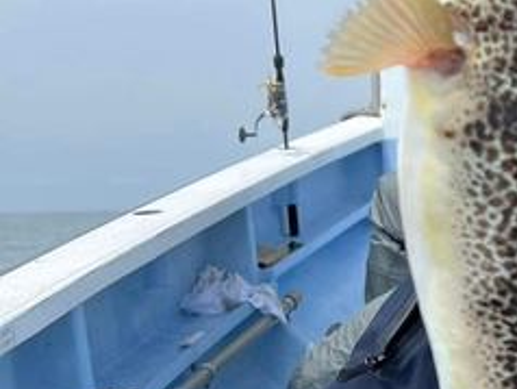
what length is the fishing reel @ 272,105
(Unit: m)

0.14 m.

Distance of the fishing reel @ 272,105 from the lens? (Unit: m)

1.91 m.

